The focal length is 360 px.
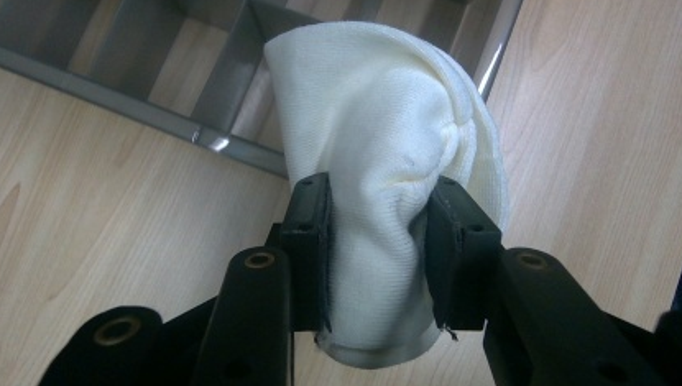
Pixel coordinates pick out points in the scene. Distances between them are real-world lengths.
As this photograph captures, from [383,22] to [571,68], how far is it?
12.6cm

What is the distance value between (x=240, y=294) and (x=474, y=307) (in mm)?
50

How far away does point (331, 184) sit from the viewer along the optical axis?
3.93 inches

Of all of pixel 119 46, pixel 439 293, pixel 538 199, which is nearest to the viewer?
pixel 439 293

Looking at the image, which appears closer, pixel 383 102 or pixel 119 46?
pixel 383 102

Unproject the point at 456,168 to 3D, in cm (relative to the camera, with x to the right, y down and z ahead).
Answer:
(3.3, -0.7, 10.3)

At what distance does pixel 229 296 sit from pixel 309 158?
53 millimetres

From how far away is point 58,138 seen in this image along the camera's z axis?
22.9 centimetres

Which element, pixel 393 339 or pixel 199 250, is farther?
pixel 199 250

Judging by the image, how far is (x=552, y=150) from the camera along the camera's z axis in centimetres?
22.5

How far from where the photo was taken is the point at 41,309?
0.219 m

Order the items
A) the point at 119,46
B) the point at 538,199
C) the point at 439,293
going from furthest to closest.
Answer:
the point at 538,199 > the point at 119,46 > the point at 439,293

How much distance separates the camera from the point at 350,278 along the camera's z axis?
0.091 meters

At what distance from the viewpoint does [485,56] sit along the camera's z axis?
0.149 meters

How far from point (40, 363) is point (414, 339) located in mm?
244

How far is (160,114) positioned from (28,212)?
0.153 meters

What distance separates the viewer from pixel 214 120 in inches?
7.97

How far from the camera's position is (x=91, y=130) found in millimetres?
229

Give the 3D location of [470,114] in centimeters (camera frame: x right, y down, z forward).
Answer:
(3.7, -2.2, 10.0)

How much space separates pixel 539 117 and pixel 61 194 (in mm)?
309

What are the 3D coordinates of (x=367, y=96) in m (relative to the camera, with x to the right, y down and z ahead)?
(0.007, -0.026, 0.097)

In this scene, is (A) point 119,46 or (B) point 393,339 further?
(A) point 119,46

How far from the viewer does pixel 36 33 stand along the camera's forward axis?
212 mm
